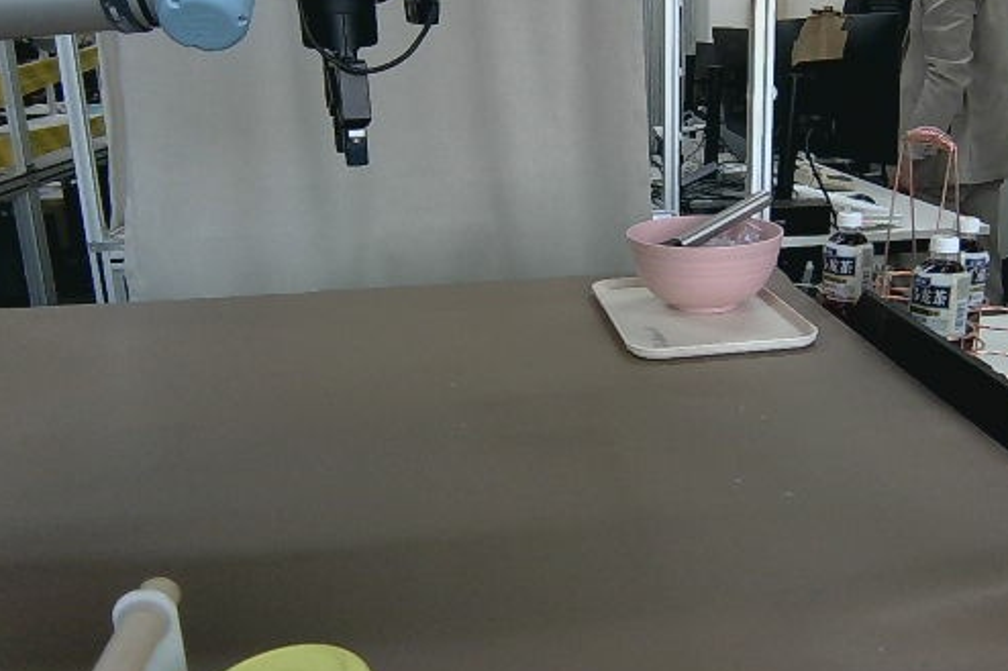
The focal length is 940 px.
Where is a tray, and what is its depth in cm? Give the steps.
Location: (656, 331)
Endpoints: (609, 318), (802, 318)
Apparent size = 802 − 609 = 193 px
Real size ≈ 23.3 cm
Depth = focal length × real size / apparent size = 940 × 23.3 / 193 = 113.5 cm
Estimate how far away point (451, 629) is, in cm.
57.6
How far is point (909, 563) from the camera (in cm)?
62.8
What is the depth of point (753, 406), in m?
0.89
